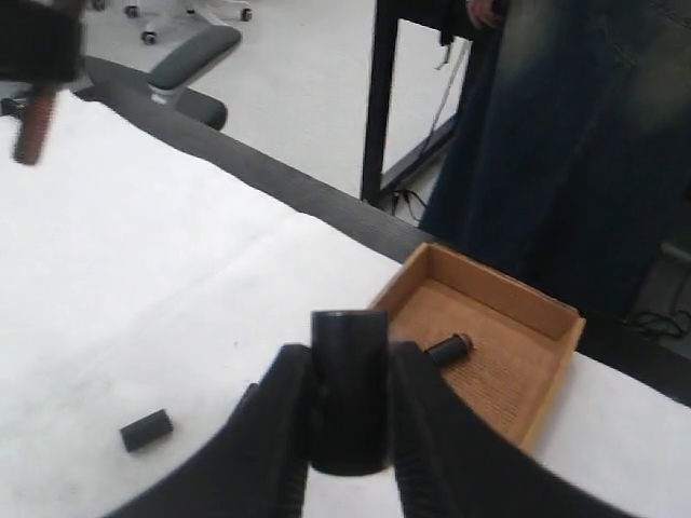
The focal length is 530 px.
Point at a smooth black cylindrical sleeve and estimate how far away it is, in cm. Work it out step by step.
Position in the image: (350, 390)
Edge pixels: (347, 311), (347, 476)
Span in the image = 476 - 311 = 165 px
Physical span ~ 3.2 cm
Distance = focal length * physical span / span in the image = 530 * 3.2 / 165 = 10.3 cm
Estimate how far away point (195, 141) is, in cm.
69.2
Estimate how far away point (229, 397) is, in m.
0.420
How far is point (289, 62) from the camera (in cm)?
253.9
